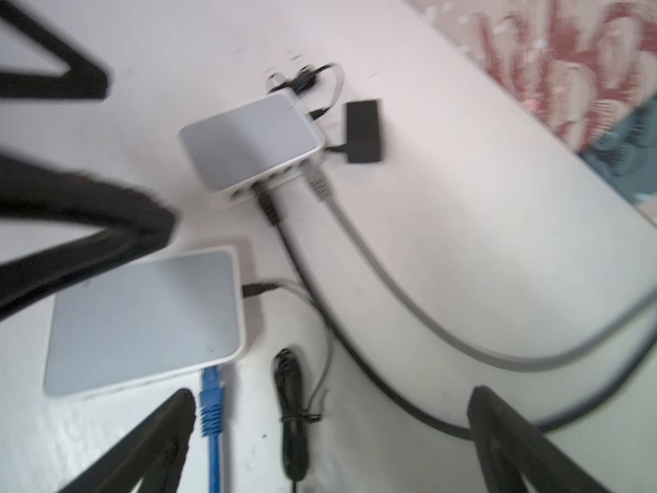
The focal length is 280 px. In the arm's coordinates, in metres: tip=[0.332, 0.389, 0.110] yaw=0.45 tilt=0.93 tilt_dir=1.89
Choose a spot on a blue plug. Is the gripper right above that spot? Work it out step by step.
Blue plug: pixel (212, 394)
Going straight down, the gripper lands at: (304, 394)
Error right in the image: about -0.053 m
Error up in the image: about 0.000 m
Image right, in the arm's axes = (cos(yaw), sin(yaw)) = (cos(0.45), sin(0.45)) = (0.900, 0.435)
Image up, in the arm's axes = (-sin(yaw), cos(yaw)) = (-0.435, 0.900)
Move = error right * image right + error up * image up = -0.053 * (0.900, 0.435) + 0.000 * (-0.435, 0.900) = (-0.048, -0.023) m
Target = tip + move = (0.332, 0.389) + (-0.048, -0.023) = (0.284, 0.366) m
Length of the move = sqrt((-0.048)^2 + (-0.023)^2) = 0.053 m
Lined up (within 0.02 m)? 0.053 >= 0.02, so no
